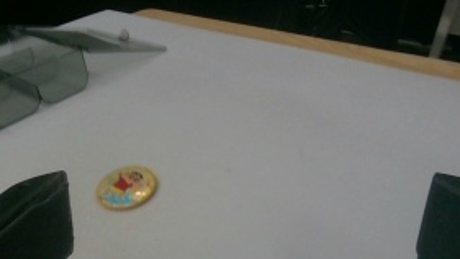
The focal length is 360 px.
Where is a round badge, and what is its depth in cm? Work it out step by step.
Position in the image: (126, 187)
Opposite edges: (99, 187), (156, 187)
Apparent size = 156 − 99 = 57 px
Real size ≈ 4.3 cm
Depth = focal length × real size ÷ apparent size = 360 × 4.3 ÷ 57 = 27.2 cm
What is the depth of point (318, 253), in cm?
20.9
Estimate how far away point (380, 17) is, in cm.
154.3
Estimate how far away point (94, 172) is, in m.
0.28
